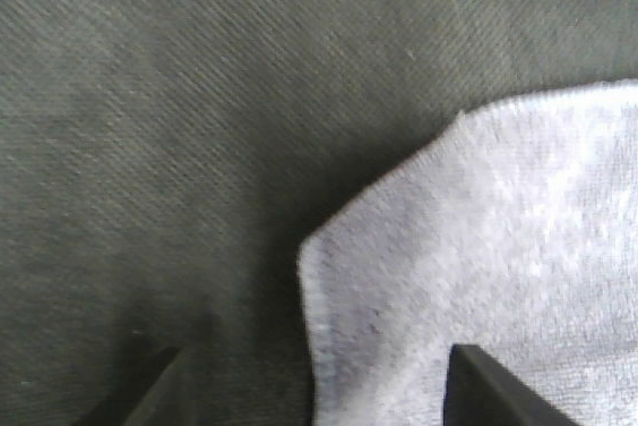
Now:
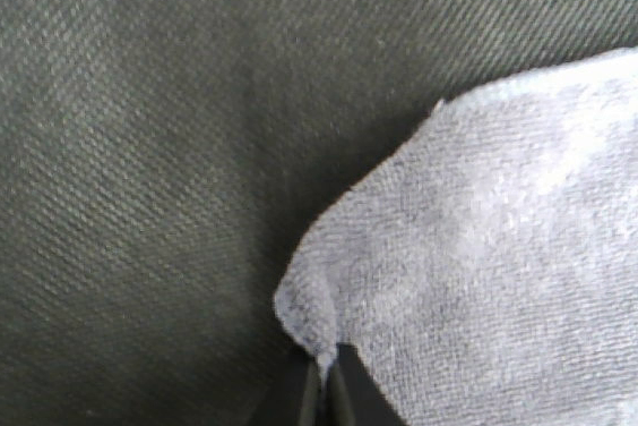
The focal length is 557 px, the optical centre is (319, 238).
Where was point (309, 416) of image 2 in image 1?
on the gripper
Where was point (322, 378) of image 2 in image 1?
on the gripper
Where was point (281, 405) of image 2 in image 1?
on the gripper
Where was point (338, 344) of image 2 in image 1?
moved
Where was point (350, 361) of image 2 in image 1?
on the gripper
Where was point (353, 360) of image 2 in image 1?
on the gripper
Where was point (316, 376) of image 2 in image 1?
on the gripper
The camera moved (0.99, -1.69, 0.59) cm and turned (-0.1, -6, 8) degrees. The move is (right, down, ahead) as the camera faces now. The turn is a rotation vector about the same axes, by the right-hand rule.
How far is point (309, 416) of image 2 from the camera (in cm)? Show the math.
Same point in image 1: it moves with the camera, so can't triangulate
Estimated depth ≈ 9.1 cm
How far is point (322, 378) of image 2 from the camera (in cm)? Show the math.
Same point in image 1: it moves with the camera, so can't triangulate
Estimated depth ≈ 10.2 cm
